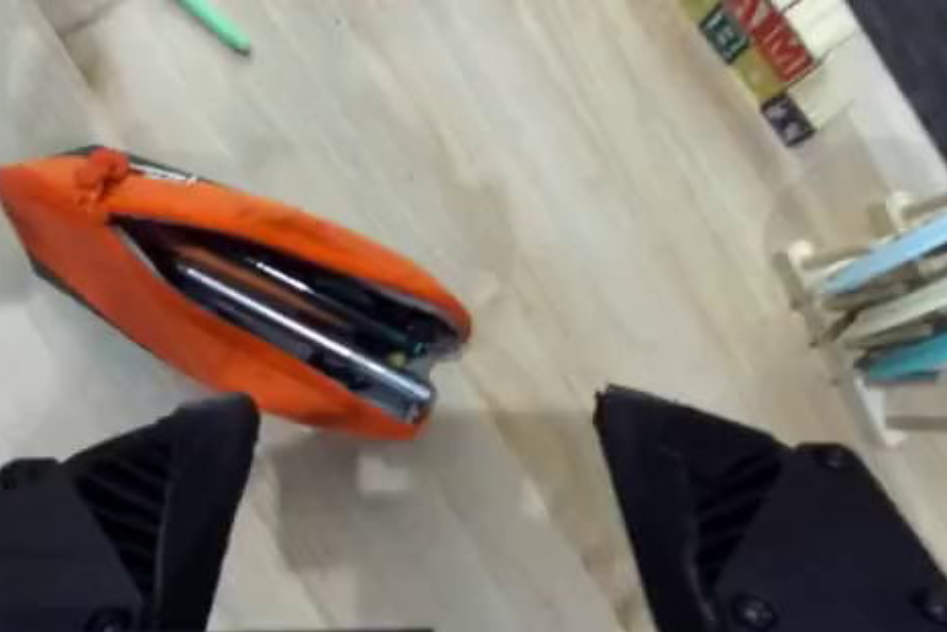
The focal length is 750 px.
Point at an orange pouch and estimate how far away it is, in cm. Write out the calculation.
Location: (131, 227)
Edge pixels: (181, 370), (256, 196)
Apparent size = √((256 − 181)² + (370 − 196)²) = 189 px
Physical size ≈ 9.0 cm
Depth = focal length × physical size ÷ apparent size = 750 × 9.0 ÷ 189 = 35.7 cm
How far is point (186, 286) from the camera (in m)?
0.353
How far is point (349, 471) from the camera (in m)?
0.406
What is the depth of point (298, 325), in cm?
36.7
